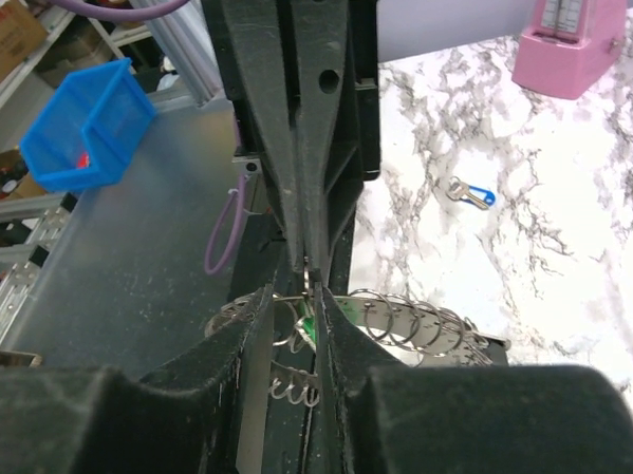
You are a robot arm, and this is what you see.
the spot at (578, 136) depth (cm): 48.6
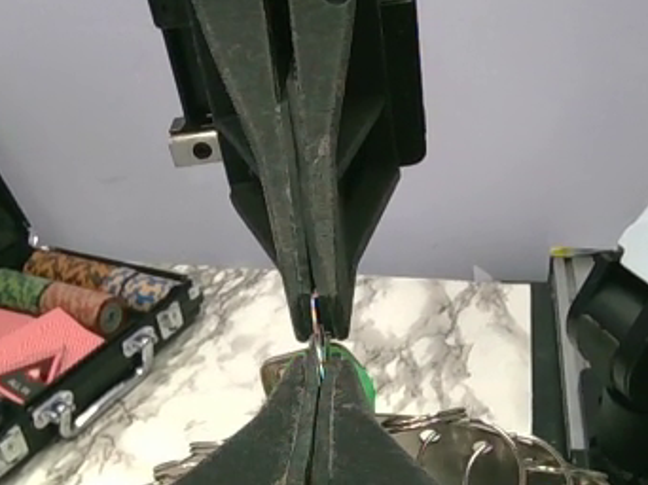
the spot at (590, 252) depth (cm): 75.9
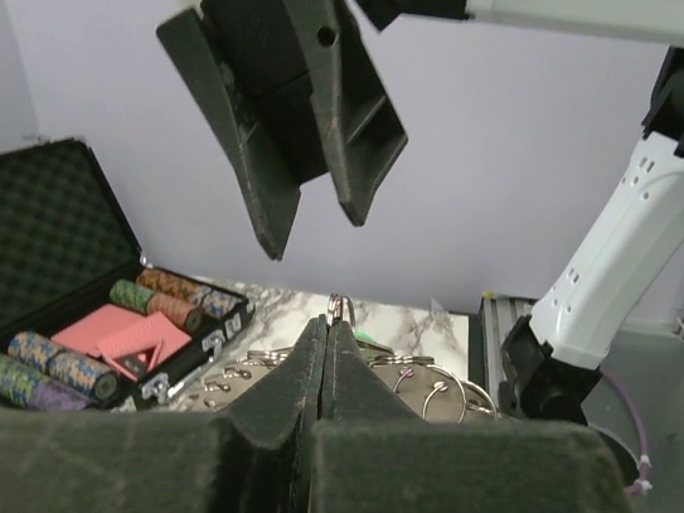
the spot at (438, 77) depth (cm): 64.9
